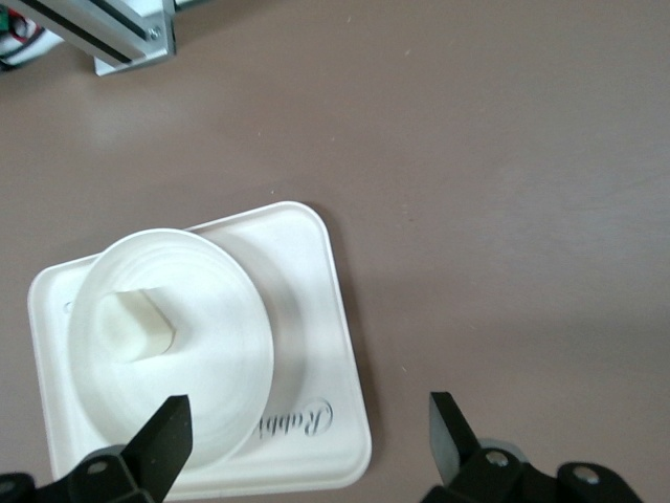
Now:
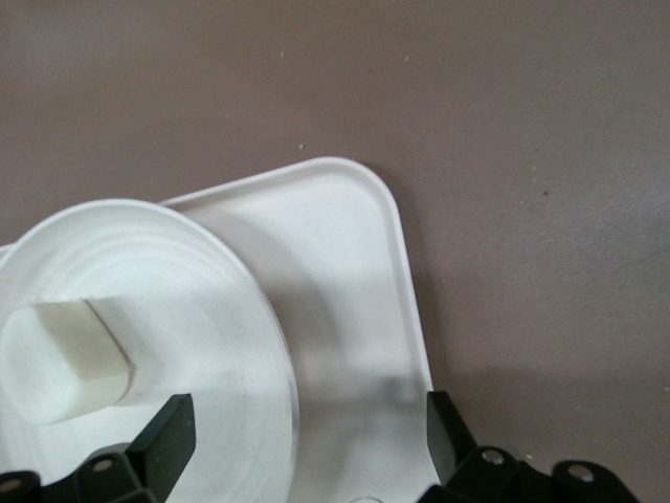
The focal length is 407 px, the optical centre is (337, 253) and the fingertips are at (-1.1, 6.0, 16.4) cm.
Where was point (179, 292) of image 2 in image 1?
[200, 283]
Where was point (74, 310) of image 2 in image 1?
[135, 296]
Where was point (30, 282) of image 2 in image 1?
[105, 279]
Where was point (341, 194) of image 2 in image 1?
[297, 222]
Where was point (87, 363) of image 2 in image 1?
[148, 326]
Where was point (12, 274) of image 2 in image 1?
[94, 275]
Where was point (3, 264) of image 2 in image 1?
[91, 268]
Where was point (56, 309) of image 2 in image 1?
[126, 295]
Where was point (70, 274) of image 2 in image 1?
[130, 273]
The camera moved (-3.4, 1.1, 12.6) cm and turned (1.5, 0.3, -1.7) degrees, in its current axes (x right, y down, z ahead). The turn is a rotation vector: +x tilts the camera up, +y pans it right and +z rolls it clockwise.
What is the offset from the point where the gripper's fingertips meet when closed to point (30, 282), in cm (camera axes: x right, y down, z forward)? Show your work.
In image 1: (105, 279)
Lens distortion: small
Without the rotation = (105, 279) rotated by (-1.5, -0.3, 1.7) degrees = (101, 283)
Shift in x = 101 - 30 = 71 px
Pixels from centre = 101 - 337 = -236 px
Depth = (focal length × move right - pixels from centre × move ahead) / shift = (407 × (-3.4) - (-236) × 12.6) / 71 = (-1383.8 - (-2973.6)) / 71 = 1589.8 / 71 = 22.4 cm
Right of the camera ≈ -17.1 cm
Down from the camera ≈ 1.6 cm
From the fingertips = (right, down, depth) - fingertips = (-17.1, 1.6, 22.4) - (-1.1, 6.0, 16.4) = (-16.0, -4.4, 6.0) cm
Between the fingers? no
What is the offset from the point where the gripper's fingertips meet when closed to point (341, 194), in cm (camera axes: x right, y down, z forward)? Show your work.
In image 1: (297, 222)
Lens distortion: small
Without the rotation = (297, 222) rotated by (-1.5, -0.3, 1.7) degrees = (296, 231)
Shift in x = 296 - 341 = -45 px
Pixels from centre = 296 - 337 = -41 px
Depth = (focal length × move right - pixels from centre × move ahead) / shift = (407 × (-3.4) - (-41) × 12.6) / (-45) = (-1383.8 - (-516.6)) / (-45) = -867.2 / (-45) = 19.3 cm
Right of the camera = (x - centre x) × depth / focal length = (341 - 337) × 19.3 / 407 = 0.2 cm
Down from the camera = (y - centre y) × depth / focal length = (194 - 253) × 19.3 / 407 = -2.8 cm
From the fingertips = (right, down, depth) - fingertips = (0.2, -2.8, 19.3) - (-1.1, 6.0, 16.4) = (1.3, -8.8, 2.9) cm
Between the fingers? no
